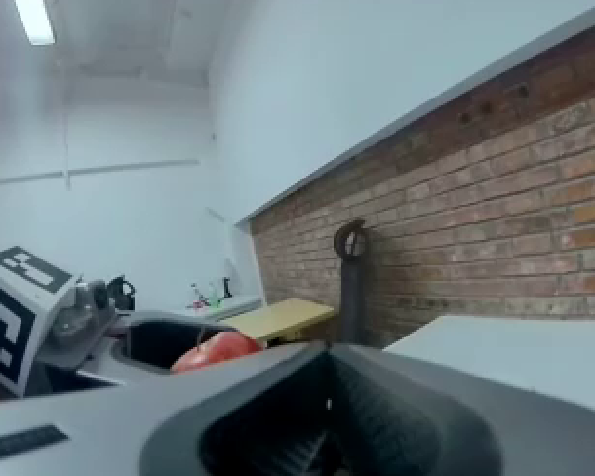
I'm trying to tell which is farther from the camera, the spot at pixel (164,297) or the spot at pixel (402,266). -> The spot at pixel (164,297)
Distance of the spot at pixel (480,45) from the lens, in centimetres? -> 51.4 cm
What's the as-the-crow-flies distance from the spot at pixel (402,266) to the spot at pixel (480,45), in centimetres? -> 81.4 cm
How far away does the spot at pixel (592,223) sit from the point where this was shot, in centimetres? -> 48.8 cm
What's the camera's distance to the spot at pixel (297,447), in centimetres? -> 9.1 cm
